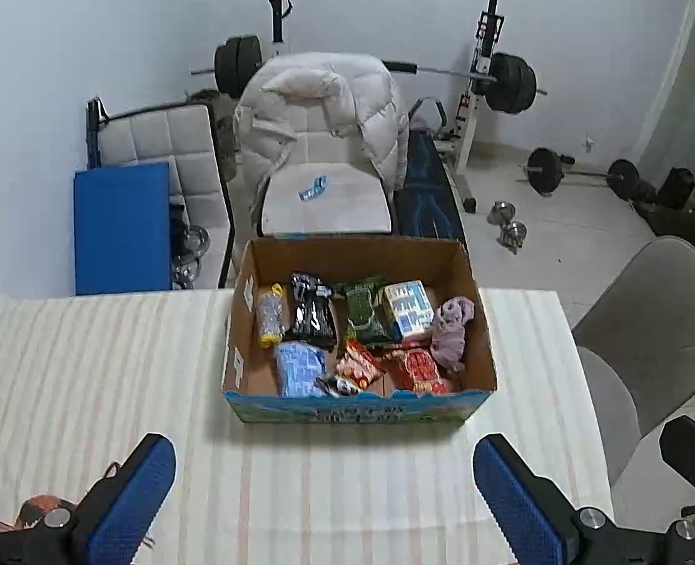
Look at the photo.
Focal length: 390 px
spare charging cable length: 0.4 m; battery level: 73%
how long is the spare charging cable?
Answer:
0.4 m
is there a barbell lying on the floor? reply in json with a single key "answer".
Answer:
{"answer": "yes"}
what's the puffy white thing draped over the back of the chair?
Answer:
it looks like a puffy white jacket.
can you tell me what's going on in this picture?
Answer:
an open cardboard box of assorted packets and a bunched-up cloth sits on a striped tablecloth between two gripper fingers, with chairs and weightlifting gear behind it.
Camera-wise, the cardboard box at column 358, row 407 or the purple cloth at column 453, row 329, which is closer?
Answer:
The cardboard box.
